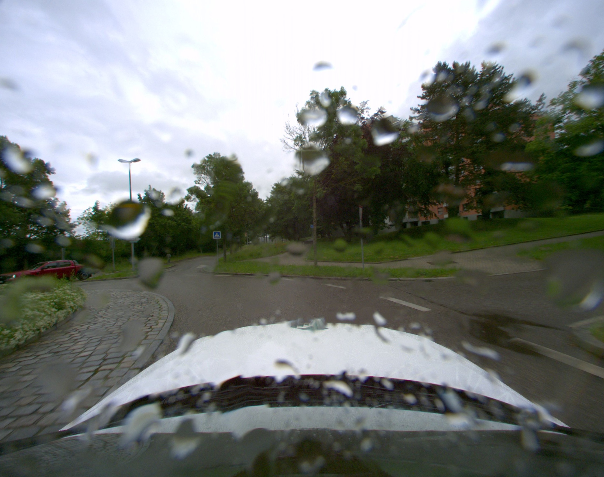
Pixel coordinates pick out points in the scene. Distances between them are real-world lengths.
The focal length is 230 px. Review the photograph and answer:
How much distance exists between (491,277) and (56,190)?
30.2 metres

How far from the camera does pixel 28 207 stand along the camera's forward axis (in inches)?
911

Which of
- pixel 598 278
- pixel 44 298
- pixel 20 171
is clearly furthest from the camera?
pixel 20 171

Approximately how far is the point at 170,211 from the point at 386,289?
4293cm

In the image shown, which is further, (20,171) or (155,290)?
(20,171)

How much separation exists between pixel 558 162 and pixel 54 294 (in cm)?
2189

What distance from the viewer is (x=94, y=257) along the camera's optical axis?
31637 mm

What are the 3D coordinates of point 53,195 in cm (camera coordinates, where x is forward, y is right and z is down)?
(1897, -2124, -341)

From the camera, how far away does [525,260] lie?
10.3 meters

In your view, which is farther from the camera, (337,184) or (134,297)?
(337,184)

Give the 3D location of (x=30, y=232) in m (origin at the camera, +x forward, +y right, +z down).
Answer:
(22.15, -27.05, -0.47)

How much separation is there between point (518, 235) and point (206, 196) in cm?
2729

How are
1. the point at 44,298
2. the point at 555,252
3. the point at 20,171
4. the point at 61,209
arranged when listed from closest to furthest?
1. the point at 44,298
2. the point at 555,252
3. the point at 20,171
4. the point at 61,209

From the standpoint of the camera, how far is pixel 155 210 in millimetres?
33064

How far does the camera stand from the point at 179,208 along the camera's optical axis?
132 ft

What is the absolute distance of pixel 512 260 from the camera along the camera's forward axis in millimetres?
10355

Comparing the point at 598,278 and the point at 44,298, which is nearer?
the point at 44,298

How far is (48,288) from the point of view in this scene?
5.42m

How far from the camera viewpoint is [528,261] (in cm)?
1000

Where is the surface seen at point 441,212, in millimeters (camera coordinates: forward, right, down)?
(54864, 32949, -5995)

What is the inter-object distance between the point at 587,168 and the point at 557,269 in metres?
7.14

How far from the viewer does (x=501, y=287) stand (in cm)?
634

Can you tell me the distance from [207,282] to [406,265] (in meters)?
9.85
